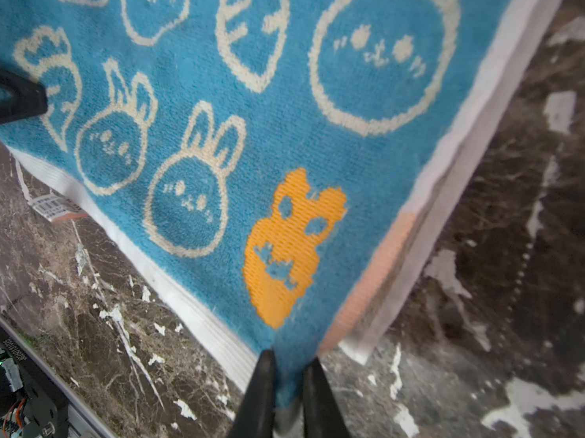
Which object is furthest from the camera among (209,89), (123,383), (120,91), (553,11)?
(123,383)

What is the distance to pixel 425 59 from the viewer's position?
85 millimetres

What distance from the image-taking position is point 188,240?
0.428 feet

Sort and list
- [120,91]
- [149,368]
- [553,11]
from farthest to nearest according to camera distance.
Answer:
[149,368] > [120,91] > [553,11]

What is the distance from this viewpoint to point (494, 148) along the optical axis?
0.286 feet

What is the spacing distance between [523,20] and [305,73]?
66 millimetres

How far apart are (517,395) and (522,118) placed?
90 millimetres

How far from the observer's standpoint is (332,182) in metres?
0.102

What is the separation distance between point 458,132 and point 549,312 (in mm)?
63

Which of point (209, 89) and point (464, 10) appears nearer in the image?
point (464, 10)

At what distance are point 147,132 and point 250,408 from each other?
126mm

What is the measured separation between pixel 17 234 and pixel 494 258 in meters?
0.386

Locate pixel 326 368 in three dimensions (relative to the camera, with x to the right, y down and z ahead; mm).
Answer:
(16, 67, 130)

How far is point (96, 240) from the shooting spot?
0.654ft

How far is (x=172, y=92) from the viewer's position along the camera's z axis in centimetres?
12.4

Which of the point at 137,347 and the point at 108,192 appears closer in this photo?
the point at 108,192

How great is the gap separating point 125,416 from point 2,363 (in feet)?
0.631

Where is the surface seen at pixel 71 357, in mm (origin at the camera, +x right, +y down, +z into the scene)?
(-214, 125, 255)

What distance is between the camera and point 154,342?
189mm

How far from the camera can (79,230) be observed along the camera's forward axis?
0.681 feet

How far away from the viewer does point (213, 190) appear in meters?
0.122

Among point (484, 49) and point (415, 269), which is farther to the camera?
point (415, 269)

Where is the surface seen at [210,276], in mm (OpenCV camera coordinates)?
(-40, 26, 128)
